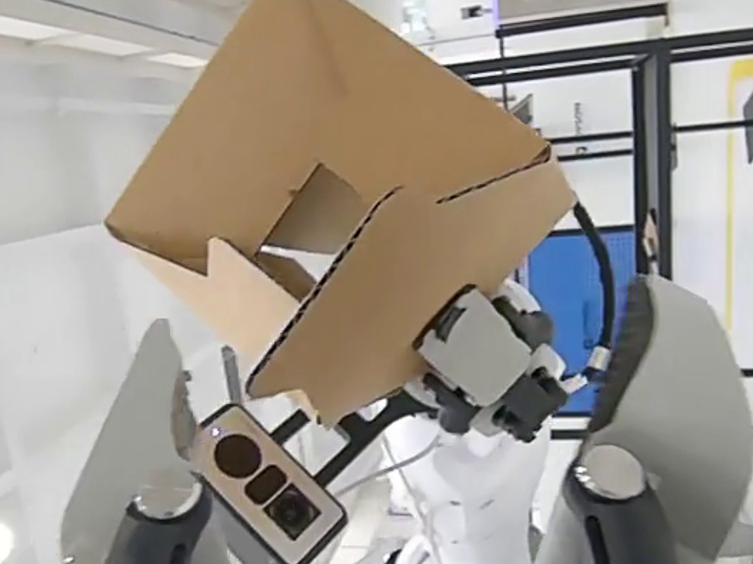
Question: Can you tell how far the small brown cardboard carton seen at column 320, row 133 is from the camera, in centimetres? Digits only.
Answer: 16.7

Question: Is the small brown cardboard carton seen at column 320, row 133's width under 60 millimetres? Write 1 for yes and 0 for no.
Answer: 0

